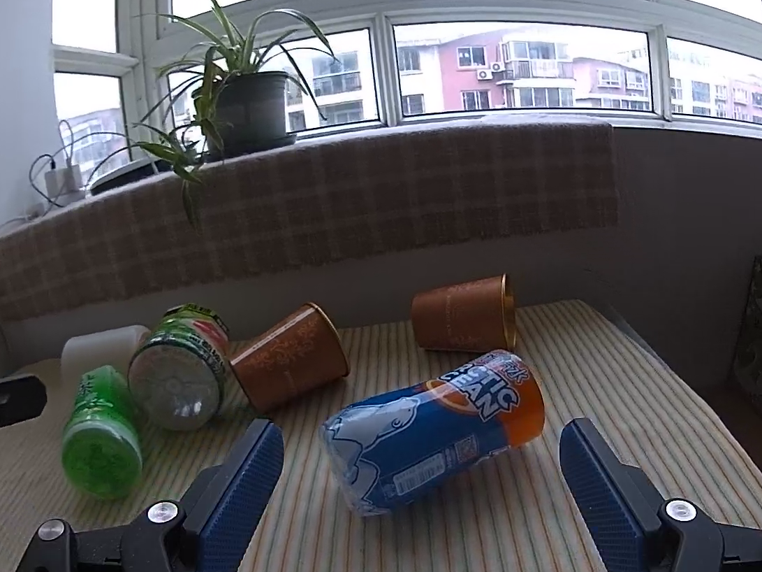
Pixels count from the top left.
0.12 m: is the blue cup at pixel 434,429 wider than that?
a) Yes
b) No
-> b
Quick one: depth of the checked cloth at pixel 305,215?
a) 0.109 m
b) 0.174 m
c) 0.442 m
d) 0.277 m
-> c
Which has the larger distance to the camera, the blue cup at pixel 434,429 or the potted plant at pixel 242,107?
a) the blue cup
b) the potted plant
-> b
